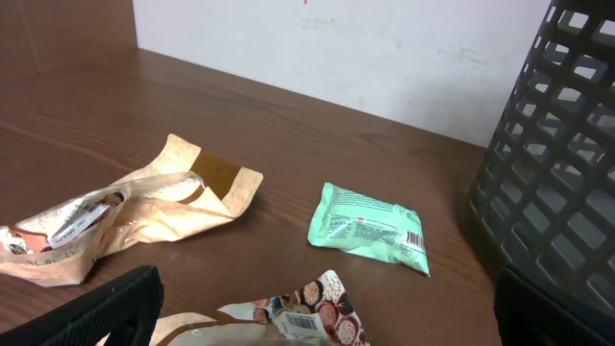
### Please report the distance between the lens and the green packet seen at x=370, y=229. Give it in centimetres. Round it.
Approximately 30 cm.

### Range to the tan wrapper seen at x=144, y=216 in centimetres? Round it.
Approximately 27 cm.

### Which is nearer to us in this shot, the spot at pixel x=109, y=68 or the crinkly patterned packet seen at x=300, y=315?
The crinkly patterned packet seen at x=300, y=315.

### Which object lies further away from the lens, the spot at pixel x=425, y=23 or the spot at pixel x=122, y=298?
The spot at pixel x=425, y=23.

### Between the green packet seen at x=370, y=229 and the tan wrapper seen at x=144, y=216, how far is it in centimetres? Round it.
Approximately 21 cm.

### Give me the depth of the spot at pixel x=549, y=250. Give it in centimetres. Round it.
Approximately 25 cm.

### What's the spatial distance between the spot at pixel x=252, y=135 and the crinkly patterned packet seen at x=300, y=315 in centimetres? Round it.
Approximately 29 cm.

